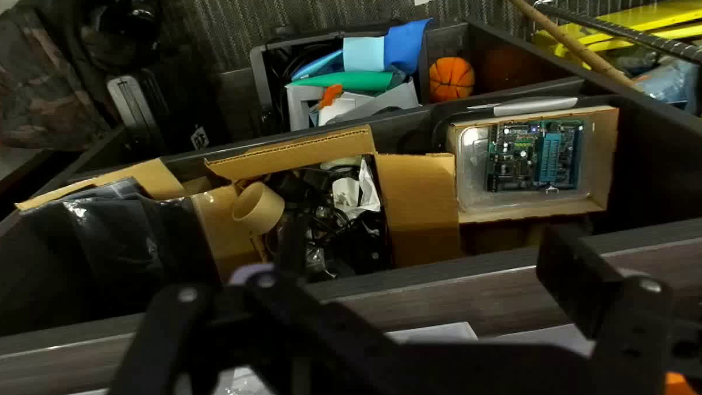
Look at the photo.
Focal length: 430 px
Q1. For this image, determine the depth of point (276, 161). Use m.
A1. 0.580 metres from the camera.

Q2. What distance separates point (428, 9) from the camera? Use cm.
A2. Point (428, 9) sits about 120.3 centimetres away.

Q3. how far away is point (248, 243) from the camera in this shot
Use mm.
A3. Depth: 614 millimetres.

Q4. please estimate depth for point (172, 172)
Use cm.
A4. 62.7 centimetres, roughly.

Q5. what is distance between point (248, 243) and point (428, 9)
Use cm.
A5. It comes to 91.7 centimetres.

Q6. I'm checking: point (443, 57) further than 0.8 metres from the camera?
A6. yes

